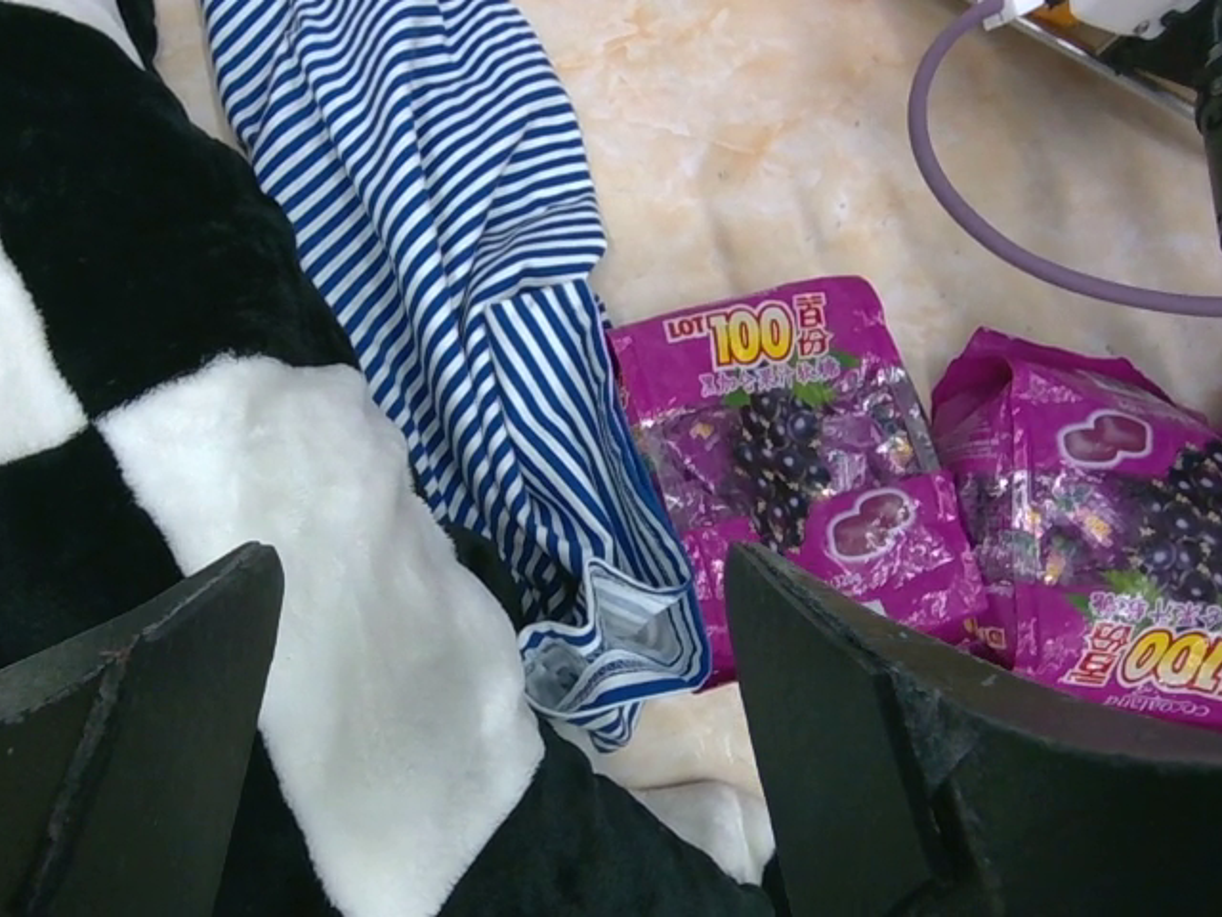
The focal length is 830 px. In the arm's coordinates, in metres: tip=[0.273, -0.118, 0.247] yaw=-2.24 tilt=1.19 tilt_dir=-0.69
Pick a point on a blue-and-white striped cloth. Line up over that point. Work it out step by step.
Blue-and-white striped cloth: at (396, 100)
Spot straight below the gripper: (482, 629)
Offset right in the picture ≈ -0.041 m
Offset up in the picture ≈ 0.250 m
Picture right, in the arm's axes = (cos(yaw), sin(yaw)) = (cos(-2.24), sin(-2.24)) = (-0.620, -0.784)
Picture up, in the arm's axes = (-sin(yaw), cos(yaw)) = (0.784, -0.620)
Move = offset right · picture right + offset up · picture up = -0.041 · (-0.620, -0.784) + 0.250 · (0.784, -0.620) = (0.221, -0.123) m
Goal = tip + move = (0.273, -0.118) + (0.221, -0.123) = (0.494, -0.241) m
Distance to move = √(0.221² + (-0.123)²) = 0.253 m
Lined up already (within 0.02 m)? 0.253 ≥ 0.02, so no
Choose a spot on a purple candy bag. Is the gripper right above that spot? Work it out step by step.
Purple candy bag: at (772, 405)
Spot straight below the gripper: (482, 629)
Offset right in the picture ≈ 0.126 m
Offset up in the picture ≈ 0.103 m
Picture right, in the arm's axes = (cos(yaw), sin(yaw)) = (cos(-2.24), sin(-2.24)) = (-0.620, -0.784)
Picture up, in the arm's axes = (-sin(yaw), cos(yaw)) = (0.784, -0.620)
Move = offset right · picture right + offset up · picture up = 0.126 · (-0.620, -0.784) + 0.103 · (0.784, -0.620) = (0.003, -0.163) m
Goal = tip + move = (0.273, -0.118) + (0.003, -0.163) = (0.276, -0.281) m
Distance to move = √(0.003² + (-0.163)²) = 0.163 m
Lined up (within 0.02 m)? 0.163 ≥ 0.02, so no
